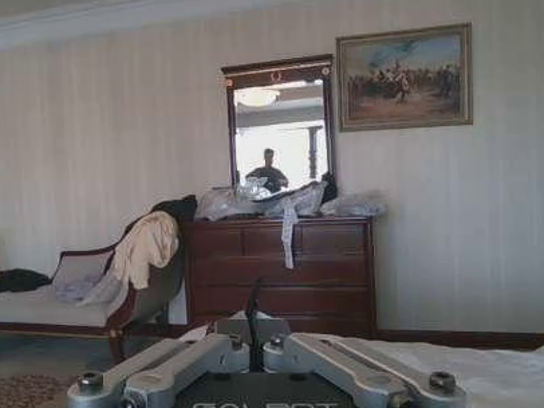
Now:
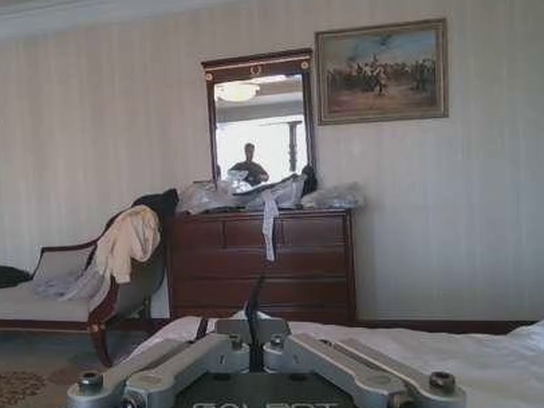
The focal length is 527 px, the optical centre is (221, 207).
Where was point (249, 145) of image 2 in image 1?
[269, 150]
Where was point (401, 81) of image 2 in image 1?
[423, 87]
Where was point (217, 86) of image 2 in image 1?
[237, 92]
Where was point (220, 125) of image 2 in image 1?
[239, 130]
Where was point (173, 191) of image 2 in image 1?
[192, 197]
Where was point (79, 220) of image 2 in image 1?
[98, 226]
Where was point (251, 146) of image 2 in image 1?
[270, 152]
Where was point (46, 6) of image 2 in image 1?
[68, 12]
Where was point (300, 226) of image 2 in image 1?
[320, 234]
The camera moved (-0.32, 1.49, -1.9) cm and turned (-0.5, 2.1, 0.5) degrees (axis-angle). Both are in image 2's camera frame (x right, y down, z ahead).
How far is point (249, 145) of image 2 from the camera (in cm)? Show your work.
Match in image 1: (269, 150)
Lens distortion: small
With the camera's turn undone = (269, 150) rotated by (0.5, -2.1, -0.5) degrees = (249, 145)
Parallax in x = 249 - 249 = 0 px, too small to triangulate
Estimated depth ≈ 361.5 cm
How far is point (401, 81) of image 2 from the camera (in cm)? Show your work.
Match in image 1: (423, 87)
Lens distortion: small
With the camera's turn undone = (423, 87) rotated by (0.5, -2.1, -0.5) degrees = (400, 82)
Parallax in x = 400 - 401 = -1 px, too small to triangulate
Estimated depth ≈ 335.4 cm
